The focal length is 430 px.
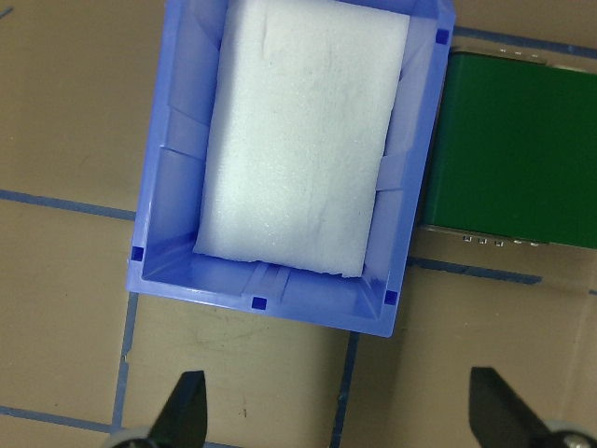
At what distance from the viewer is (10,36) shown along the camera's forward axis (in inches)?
17.40

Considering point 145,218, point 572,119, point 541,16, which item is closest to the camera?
point 145,218

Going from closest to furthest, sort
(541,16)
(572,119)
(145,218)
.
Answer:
(145,218) → (572,119) → (541,16)

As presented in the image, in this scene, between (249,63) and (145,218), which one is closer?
(145,218)

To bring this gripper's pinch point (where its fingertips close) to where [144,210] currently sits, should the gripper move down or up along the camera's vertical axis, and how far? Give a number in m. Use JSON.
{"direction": "up", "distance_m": 0.069}

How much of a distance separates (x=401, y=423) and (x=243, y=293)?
0.873 feet

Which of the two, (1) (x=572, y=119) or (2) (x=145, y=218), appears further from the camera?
(1) (x=572, y=119)

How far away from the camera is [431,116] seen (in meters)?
0.306

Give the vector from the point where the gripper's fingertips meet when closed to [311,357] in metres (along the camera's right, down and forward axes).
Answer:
(-0.002, 0.084, 0.303)

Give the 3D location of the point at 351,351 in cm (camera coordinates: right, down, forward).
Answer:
(5.4, 13.4, 46.3)

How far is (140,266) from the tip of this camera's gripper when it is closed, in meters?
0.207

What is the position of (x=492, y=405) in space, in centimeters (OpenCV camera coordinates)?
(5.7, 5.3, 12.8)

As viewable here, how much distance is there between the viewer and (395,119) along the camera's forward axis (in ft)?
1.273

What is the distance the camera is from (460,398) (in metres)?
0.465

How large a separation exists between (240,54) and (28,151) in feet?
0.808

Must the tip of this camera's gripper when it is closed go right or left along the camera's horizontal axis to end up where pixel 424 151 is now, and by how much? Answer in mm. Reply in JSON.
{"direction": "right", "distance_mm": 76}

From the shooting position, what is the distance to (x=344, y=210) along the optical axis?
0.419 metres

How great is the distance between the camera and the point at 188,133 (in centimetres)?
36.2

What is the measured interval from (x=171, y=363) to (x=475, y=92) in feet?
1.319

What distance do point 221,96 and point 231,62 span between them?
34 mm

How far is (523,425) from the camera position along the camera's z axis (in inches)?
4.36

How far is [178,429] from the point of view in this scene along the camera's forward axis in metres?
0.116

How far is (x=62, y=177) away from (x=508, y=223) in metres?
0.440

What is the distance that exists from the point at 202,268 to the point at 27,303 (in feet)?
0.743

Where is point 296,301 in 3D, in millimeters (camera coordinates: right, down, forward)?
(-4, 58, 334)

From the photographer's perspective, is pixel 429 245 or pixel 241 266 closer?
pixel 241 266

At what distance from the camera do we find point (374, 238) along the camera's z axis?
392 millimetres
